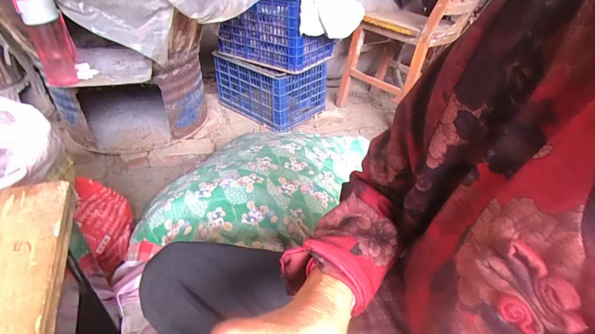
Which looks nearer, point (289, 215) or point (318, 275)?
point (318, 275)

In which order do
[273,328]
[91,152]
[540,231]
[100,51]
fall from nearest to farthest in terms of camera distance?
[540,231]
[273,328]
[100,51]
[91,152]

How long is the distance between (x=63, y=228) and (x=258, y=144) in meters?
0.521

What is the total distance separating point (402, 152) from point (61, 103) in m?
1.227

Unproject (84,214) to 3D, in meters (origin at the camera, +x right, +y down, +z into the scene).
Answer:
(-0.481, 0.108, 0.667)

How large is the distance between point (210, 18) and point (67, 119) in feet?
2.168

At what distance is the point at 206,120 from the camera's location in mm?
1347

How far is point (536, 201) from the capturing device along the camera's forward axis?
0.460 ft

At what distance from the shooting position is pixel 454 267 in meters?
0.178

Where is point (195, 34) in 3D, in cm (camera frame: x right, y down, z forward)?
(-36.5, -47.3, 105.3)

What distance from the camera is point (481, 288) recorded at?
0.152m

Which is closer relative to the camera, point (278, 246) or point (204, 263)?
point (204, 263)

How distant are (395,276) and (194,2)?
0.910 metres

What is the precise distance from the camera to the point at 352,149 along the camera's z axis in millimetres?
953

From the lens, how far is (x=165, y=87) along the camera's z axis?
41.45 inches

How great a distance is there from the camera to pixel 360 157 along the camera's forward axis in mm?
935

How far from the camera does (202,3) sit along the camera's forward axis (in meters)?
0.879

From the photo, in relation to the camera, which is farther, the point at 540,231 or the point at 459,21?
the point at 459,21

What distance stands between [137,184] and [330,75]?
3.715 ft

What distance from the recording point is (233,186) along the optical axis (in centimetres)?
64.5

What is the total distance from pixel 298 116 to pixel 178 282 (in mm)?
1163

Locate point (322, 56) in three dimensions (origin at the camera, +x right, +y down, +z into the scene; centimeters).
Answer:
(11.1, -49.8, 132.4)

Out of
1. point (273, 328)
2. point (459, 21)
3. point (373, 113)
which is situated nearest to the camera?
point (273, 328)
